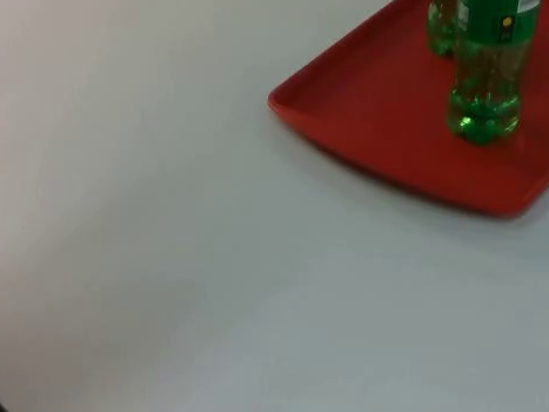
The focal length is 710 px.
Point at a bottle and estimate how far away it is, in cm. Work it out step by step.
Pixel: (497, 0)
Edges: (456, 50), (525, 59)
Span in the image = √((525 − 456)² + (59 − 50)²) = 70 px
Physical span ≈ 5.2 cm
Distance = focal length × physical span / span in the image = 710 × 5.2 / 70 = 52.7 cm
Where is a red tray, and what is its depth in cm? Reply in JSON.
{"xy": [367, 100], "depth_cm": 64.9}
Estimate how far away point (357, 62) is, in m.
0.688
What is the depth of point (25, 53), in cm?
73.7
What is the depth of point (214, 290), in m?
0.516
